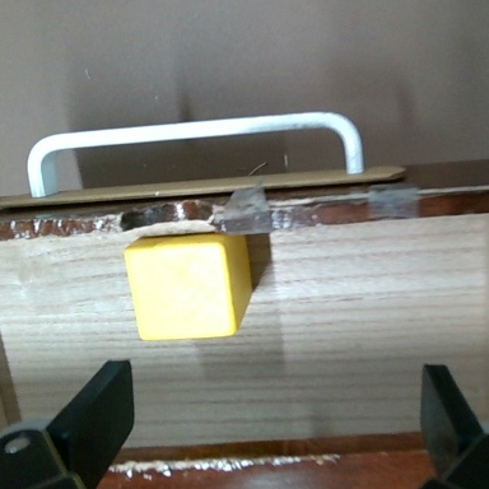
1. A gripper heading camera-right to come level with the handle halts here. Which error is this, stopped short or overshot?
overshot
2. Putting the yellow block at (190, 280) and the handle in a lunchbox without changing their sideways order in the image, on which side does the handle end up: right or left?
left
